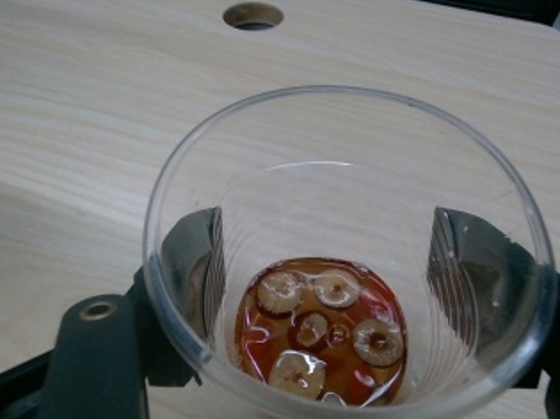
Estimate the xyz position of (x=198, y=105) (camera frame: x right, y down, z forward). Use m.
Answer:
(-0.051, -0.066, 0.245)

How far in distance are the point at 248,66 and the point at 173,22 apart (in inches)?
3.44

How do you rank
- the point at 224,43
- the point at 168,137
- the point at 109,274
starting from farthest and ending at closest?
the point at 224,43
the point at 168,137
the point at 109,274

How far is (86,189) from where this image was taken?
20.2cm

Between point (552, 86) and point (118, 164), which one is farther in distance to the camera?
point (552, 86)

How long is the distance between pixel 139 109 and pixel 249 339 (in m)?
0.19

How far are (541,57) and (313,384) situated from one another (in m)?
0.32

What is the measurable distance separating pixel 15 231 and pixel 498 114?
28.3 cm

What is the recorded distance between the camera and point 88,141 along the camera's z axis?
0.735 ft

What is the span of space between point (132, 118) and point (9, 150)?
0.07m

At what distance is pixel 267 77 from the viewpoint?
0.27 meters

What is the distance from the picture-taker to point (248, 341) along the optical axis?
0.302 feet

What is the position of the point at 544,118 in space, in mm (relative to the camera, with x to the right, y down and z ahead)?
(172, -59, 243)

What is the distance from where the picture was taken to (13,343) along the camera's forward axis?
0.504 ft

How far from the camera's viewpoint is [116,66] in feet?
0.89

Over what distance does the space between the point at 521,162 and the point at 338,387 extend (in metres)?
0.20

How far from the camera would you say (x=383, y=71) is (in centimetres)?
27.1

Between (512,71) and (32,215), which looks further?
(512,71)

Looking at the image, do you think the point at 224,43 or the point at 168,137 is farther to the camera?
the point at 224,43

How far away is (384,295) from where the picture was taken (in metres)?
0.10

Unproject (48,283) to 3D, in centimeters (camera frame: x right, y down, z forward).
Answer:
(-10.0, 3.2, 17.0)

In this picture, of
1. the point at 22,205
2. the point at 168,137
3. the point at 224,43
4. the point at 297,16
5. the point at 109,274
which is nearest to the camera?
the point at 109,274

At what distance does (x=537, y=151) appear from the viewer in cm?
22.4
